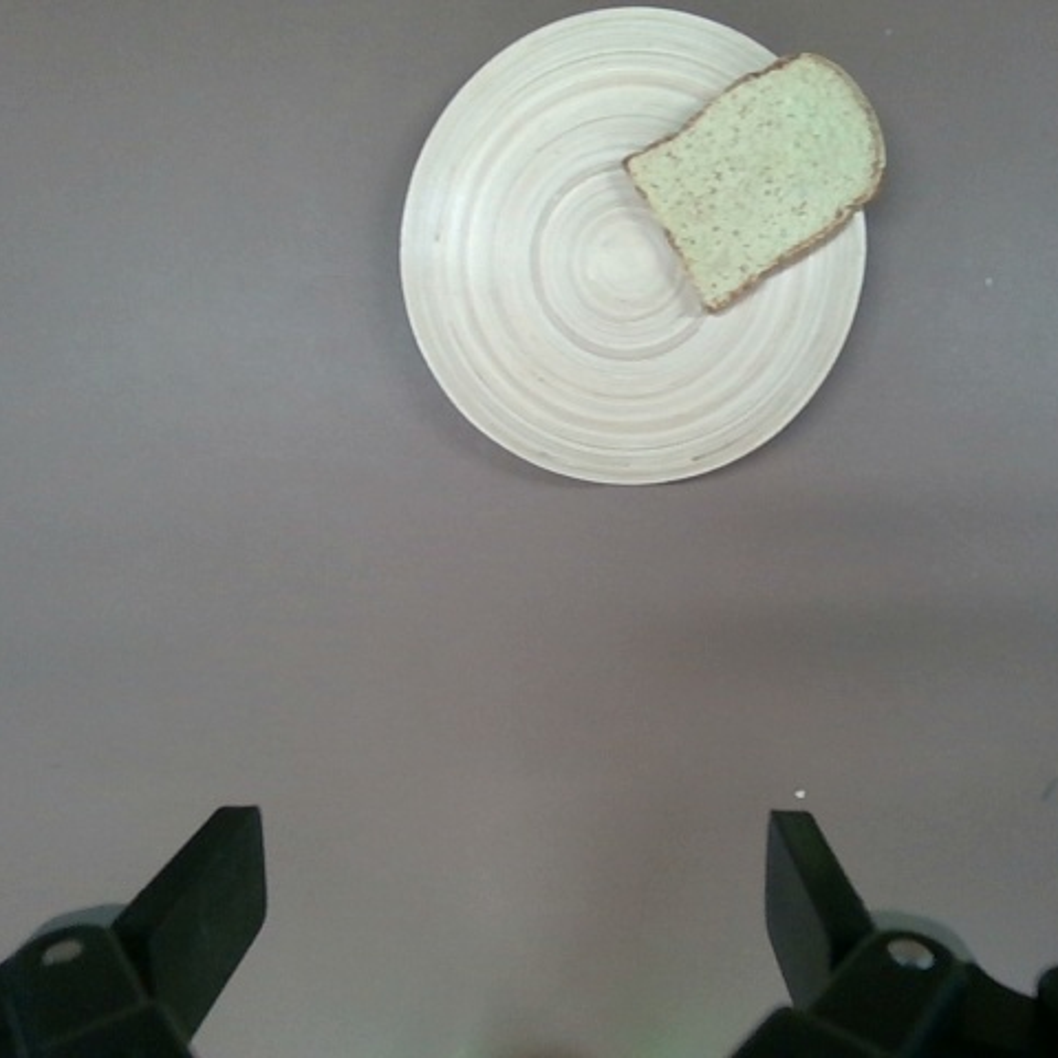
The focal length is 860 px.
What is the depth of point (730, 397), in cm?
59.3
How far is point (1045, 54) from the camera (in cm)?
56.5
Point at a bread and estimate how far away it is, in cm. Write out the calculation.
Position in the image: (765, 175)
Edges: (716, 100), (815, 246)
Size in pixels = √((815 - 716)² + (246 - 100)²) = 176 px
True size ≈ 11.2 cm
Distance = focal length × true size / size in pixels = 860 × 11.2 / 176 = 54.7 cm
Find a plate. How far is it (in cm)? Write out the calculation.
Position in the image: (565, 331)
Edges: (512, 47), (736, 456)
Size in pixels = √((736 - 512)² + (456 - 47)²) = 466 px
True size ≈ 30.9 cm
Distance = focal length × true size / size in pixels = 860 × 30.9 / 466 = 57.0 cm
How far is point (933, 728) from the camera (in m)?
0.635
